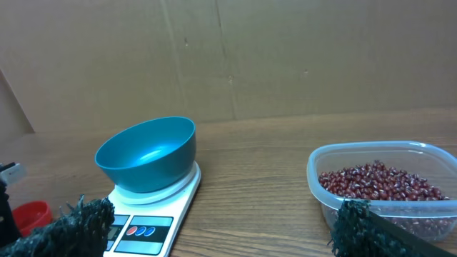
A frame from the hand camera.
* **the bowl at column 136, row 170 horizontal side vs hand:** Left.
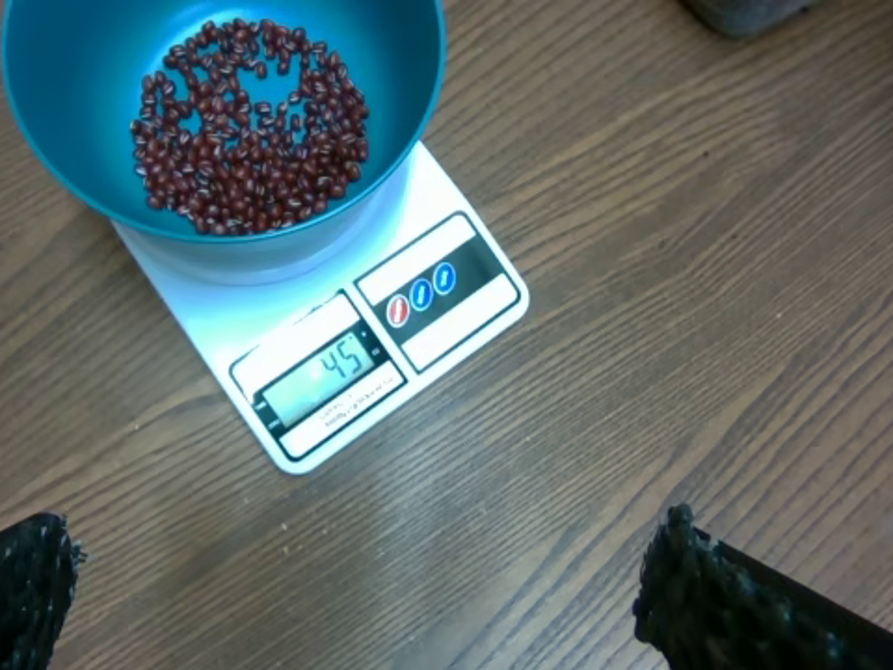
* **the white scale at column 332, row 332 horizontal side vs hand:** Left.
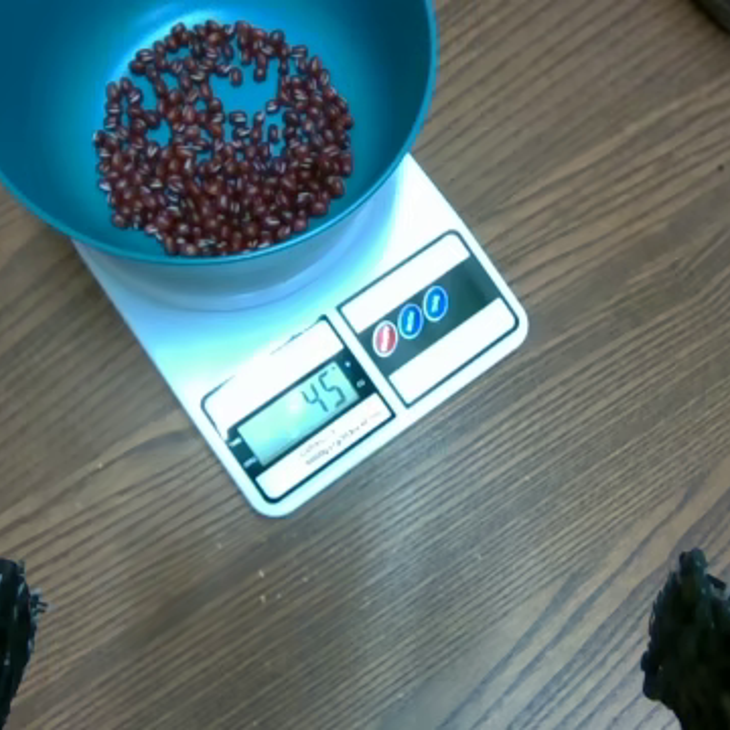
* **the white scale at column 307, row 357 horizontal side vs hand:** Left.
